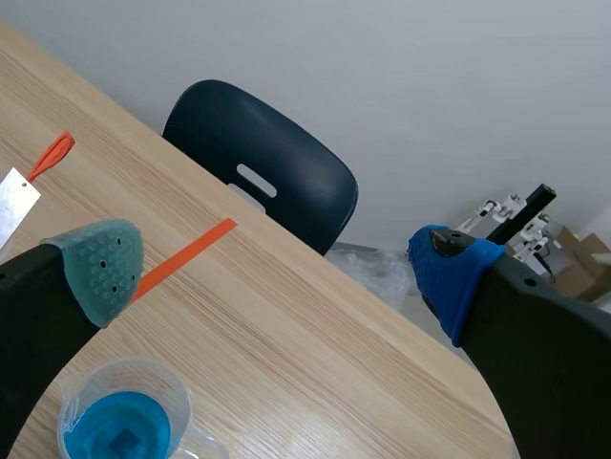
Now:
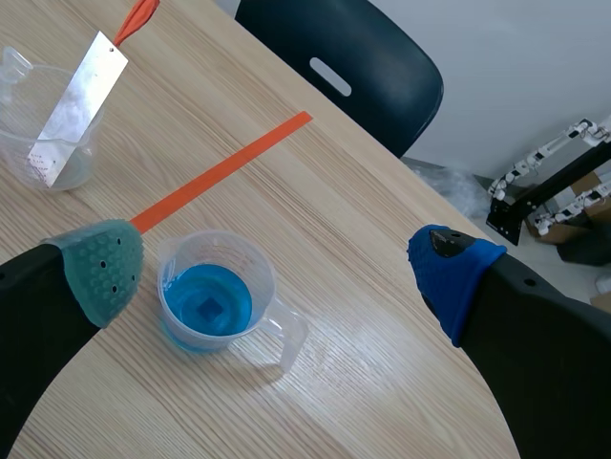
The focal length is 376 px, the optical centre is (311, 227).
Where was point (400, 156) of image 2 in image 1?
[324, 253]
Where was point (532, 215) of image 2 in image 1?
hidden
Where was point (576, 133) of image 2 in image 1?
[485, 212]
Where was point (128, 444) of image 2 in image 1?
out of view
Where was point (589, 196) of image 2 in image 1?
hidden
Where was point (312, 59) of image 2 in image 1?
[239, 166]
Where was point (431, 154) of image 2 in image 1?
[363, 238]
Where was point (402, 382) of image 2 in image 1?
out of view
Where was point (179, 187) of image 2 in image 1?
hidden
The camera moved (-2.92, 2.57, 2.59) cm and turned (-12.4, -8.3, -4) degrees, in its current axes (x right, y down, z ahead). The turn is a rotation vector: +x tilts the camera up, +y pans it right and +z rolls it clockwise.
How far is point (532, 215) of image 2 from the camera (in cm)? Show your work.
Match in image 1: hidden, so can't triangulate
Estimated depth ~ 184.1 cm
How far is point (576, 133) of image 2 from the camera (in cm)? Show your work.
Match in image 1: (485, 212)
Lens distortion: small
With the camera's turn undone = (485, 212) rotated by (12.4, 8.3, 4) degrees = (567, 139)
Shift in x = 567 - 576 = -9 px, too small to triangulate
Estimated depth ~ 148.0 cm
